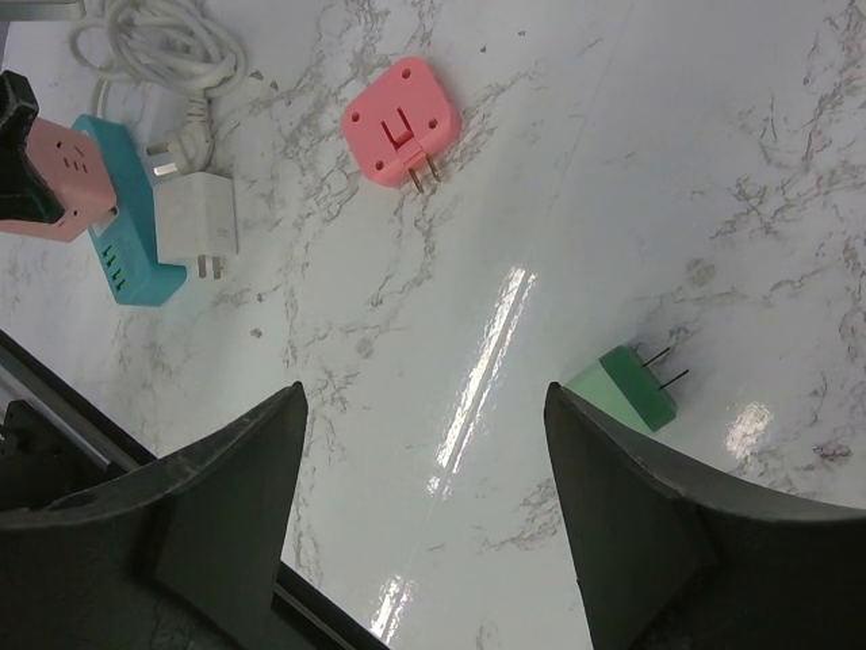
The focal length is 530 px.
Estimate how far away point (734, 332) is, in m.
0.24
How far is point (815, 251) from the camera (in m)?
0.23
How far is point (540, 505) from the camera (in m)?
0.29
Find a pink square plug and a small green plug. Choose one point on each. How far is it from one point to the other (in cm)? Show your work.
Pink square plug: pixel (399, 122), depth ≈ 30.5 cm
Small green plug: pixel (625, 387), depth ≈ 24.1 cm
Gap in the image plane ≈ 18.1 cm
Depth gap = 30.5 − 24.1 = 6.4 cm
Total distance = √(gap in the image plane² + depth gap²) = √(18.1² + 6.4²) = 19.2 cm
